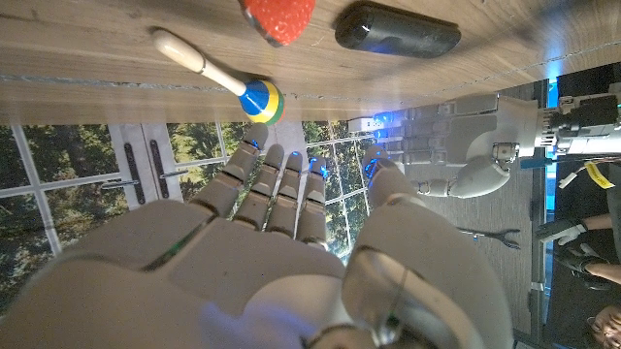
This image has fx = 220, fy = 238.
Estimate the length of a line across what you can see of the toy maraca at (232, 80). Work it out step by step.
Physical size ≈ 15.9 cm
Opposite edges: (169, 32), (281, 117)
Size in pixels = √((281 - 169)² + (117 - 32)²) = 141 px
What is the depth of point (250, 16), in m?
0.115
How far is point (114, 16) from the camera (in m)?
0.153
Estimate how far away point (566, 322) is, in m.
1.363
